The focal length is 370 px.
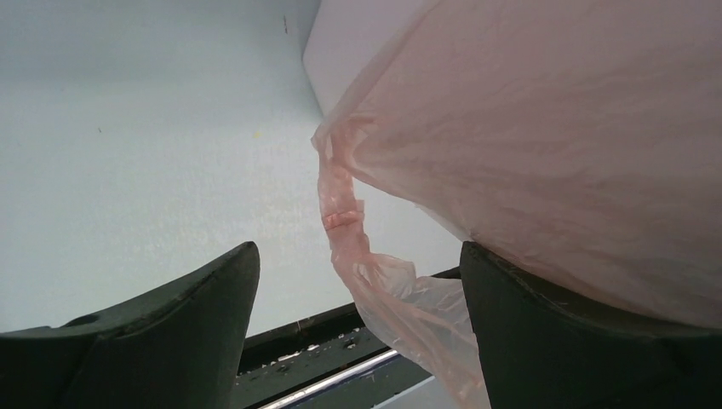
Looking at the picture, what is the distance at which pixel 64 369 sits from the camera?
53mm

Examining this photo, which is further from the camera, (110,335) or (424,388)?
(424,388)

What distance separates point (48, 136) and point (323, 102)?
0.163 meters

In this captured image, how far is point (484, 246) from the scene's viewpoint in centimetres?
12.8

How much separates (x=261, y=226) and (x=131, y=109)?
0.113m

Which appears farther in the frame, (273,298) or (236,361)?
(273,298)

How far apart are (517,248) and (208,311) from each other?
9.2 cm

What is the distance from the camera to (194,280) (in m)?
0.100

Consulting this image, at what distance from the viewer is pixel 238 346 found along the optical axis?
4.89 inches

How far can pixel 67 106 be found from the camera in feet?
0.632

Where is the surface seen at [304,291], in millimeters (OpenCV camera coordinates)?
(-51, 75, 319)

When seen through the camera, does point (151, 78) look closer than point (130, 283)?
Yes

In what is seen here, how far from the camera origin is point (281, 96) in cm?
25.1

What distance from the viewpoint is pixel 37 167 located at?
7.66 inches

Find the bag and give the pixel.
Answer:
[343, 223]

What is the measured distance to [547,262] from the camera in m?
0.105

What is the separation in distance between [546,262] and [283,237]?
21.7 centimetres

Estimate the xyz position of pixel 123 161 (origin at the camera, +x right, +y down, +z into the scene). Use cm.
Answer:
(-14.1, -2.6, 21.4)
